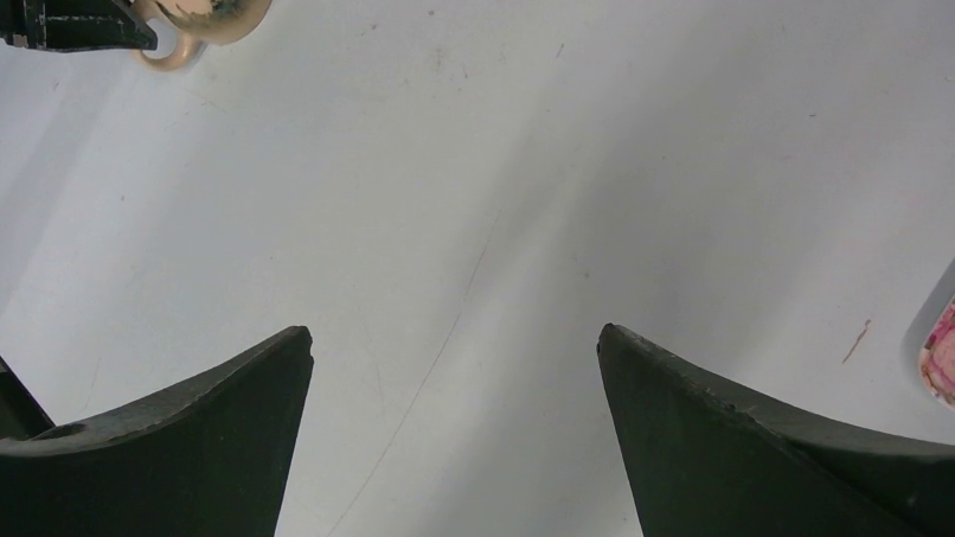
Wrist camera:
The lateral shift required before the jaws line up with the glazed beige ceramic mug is 19cm to the left.
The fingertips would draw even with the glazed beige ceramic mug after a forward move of 33cm.
